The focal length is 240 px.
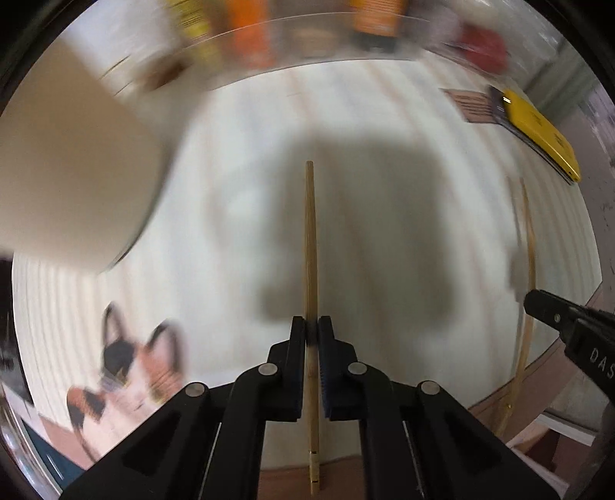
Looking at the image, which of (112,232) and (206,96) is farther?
(206,96)

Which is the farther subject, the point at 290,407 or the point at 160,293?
the point at 160,293

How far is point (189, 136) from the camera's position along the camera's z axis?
0.156 metres

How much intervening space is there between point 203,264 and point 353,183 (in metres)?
0.110

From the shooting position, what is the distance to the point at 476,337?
12.7cm

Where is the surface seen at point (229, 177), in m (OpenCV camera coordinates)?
(-0.053, -0.058, 0.148)

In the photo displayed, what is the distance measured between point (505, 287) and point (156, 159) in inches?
11.70

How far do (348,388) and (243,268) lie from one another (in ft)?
0.316

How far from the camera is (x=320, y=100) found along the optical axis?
0.510ft

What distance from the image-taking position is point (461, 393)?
122 mm

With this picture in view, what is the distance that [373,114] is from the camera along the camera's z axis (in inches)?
5.99

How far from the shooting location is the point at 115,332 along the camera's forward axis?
0.136 metres

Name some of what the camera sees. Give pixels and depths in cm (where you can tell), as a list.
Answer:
- pale striped tablecloth [238, 215]: 14.4 cm
- thin light-wood chopstick [310, 246]: 12.3 cm
- tall cream-coloured cylinder [73, 173]

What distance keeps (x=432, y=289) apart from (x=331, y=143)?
119mm

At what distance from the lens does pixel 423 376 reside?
0.412ft

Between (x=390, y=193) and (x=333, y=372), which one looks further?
(x=390, y=193)

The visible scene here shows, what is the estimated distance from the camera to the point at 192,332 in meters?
0.135

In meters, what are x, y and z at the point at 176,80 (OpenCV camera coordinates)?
(-0.144, -0.200, 0.171)
